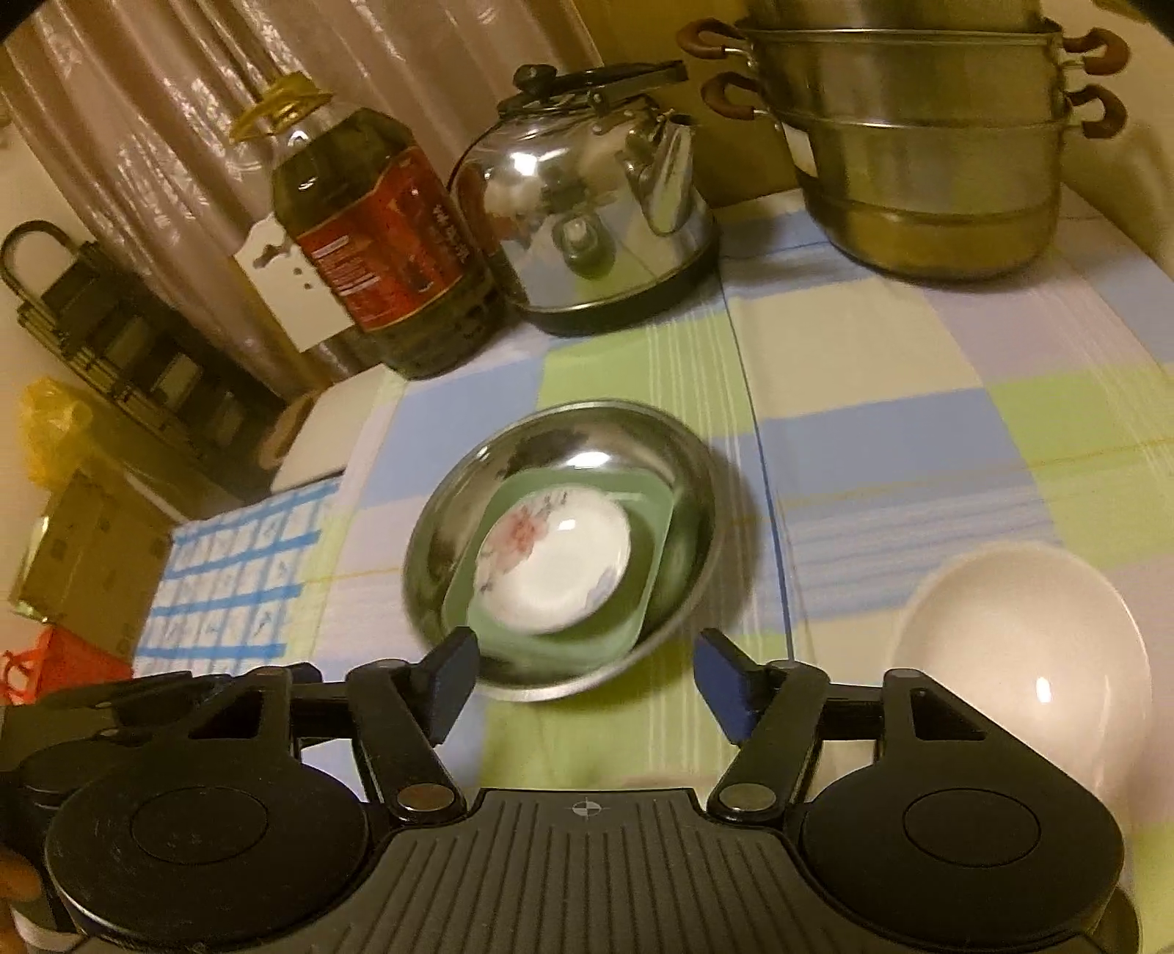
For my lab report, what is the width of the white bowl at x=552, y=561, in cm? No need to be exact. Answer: 10 centimeters
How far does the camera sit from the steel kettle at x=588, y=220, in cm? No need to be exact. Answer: 41 centimeters
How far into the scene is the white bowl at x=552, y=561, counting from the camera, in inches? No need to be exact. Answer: 14 inches
